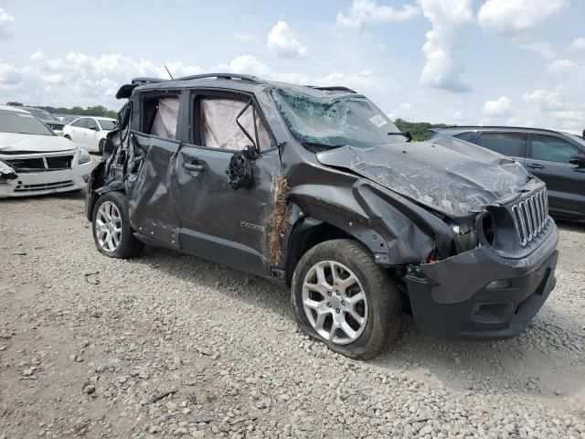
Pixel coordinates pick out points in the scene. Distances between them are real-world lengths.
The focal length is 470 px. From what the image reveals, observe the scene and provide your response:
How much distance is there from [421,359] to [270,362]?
1.05 meters

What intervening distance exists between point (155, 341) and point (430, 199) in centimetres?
215

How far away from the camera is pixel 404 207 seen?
2918 mm

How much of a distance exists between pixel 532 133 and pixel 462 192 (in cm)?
605

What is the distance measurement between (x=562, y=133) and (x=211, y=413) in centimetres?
771

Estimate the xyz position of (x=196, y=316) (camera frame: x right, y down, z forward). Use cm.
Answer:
(-78, 79, 385)

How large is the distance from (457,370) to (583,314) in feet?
5.75

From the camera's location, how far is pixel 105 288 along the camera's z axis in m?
4.33

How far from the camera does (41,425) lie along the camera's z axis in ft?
8.12

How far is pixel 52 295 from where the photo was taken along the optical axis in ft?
13.4

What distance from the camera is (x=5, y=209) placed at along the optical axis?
7117 mm

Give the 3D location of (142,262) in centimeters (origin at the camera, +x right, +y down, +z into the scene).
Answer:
(-162, 46, 511)

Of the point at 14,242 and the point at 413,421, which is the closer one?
the point at 413,421

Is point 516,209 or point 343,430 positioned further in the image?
point 516,209

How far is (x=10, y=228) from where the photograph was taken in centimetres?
612

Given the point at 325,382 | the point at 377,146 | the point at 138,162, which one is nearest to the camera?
the point at 325,382

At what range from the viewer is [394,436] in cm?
252

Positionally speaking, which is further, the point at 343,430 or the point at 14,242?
the point at 14,242

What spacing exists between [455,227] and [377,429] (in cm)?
124

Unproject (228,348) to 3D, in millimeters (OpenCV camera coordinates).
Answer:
(-458, 919, 3359)

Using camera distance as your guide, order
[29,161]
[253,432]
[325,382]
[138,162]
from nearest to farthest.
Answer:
[253,432] < [325,382] < [138,162] < [29,161]

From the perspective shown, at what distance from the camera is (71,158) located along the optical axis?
8.59 meters

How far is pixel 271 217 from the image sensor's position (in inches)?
139
